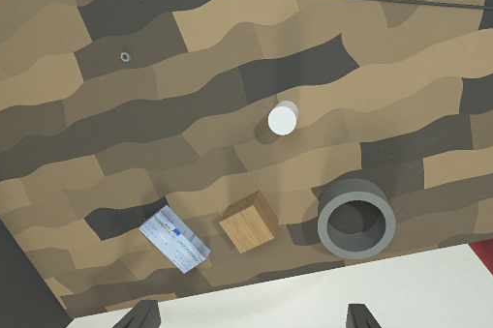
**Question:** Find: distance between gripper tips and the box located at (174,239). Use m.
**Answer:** About 0.402 m.

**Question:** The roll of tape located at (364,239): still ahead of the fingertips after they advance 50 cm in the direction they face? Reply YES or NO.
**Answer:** NO.

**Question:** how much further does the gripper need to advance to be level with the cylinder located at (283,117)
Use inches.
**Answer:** About 11.4 in.

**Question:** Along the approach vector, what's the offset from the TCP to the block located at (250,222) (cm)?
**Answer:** About 29.0 cm.

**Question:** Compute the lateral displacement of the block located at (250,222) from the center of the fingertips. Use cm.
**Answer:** Left: 3.5 cm.

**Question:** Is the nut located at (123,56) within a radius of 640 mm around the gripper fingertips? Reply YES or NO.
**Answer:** YES.

